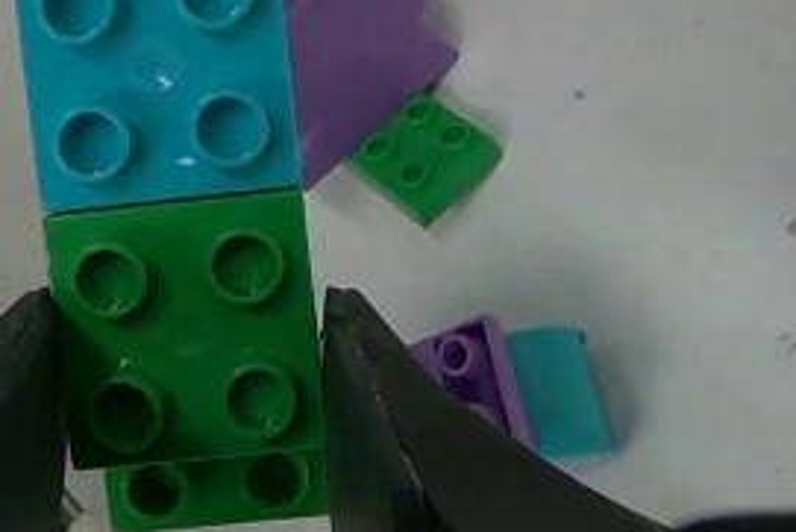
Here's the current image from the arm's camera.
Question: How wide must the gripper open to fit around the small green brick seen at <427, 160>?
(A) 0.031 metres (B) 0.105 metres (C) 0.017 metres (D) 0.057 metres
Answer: A

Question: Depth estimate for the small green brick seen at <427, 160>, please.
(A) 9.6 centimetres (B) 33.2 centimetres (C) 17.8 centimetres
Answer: B

